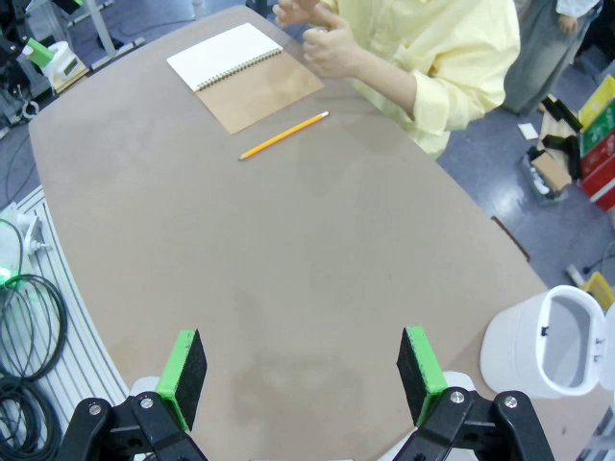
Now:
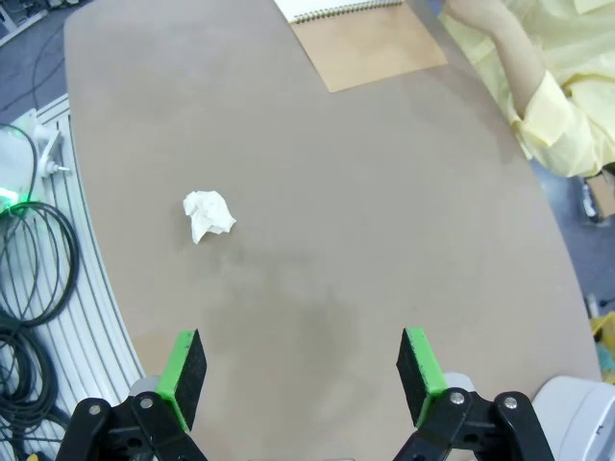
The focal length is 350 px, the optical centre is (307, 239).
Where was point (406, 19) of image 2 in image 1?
[288, 63]
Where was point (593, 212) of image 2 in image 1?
[546, 189]
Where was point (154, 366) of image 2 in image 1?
[128, 368]
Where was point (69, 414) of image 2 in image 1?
hidden
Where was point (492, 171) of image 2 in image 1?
[379, 156]
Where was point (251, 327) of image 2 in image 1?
[198, 318]
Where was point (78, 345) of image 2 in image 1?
[74, 388]
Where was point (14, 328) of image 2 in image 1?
[17, 382]
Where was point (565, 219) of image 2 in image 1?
[523, 205]
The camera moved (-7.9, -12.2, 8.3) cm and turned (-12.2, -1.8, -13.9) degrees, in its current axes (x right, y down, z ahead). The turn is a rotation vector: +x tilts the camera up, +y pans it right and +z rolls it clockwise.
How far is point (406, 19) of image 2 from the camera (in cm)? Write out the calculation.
Match in image 1: (288, 63)
Lens distortion: too large to triangulate
Depth by eye ≈ 46.6 cm
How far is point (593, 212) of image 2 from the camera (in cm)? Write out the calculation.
Match in image 1: (546, 189)
Lens distortion: too large to triangulate
Depth by eye ≈ 136.0 cm
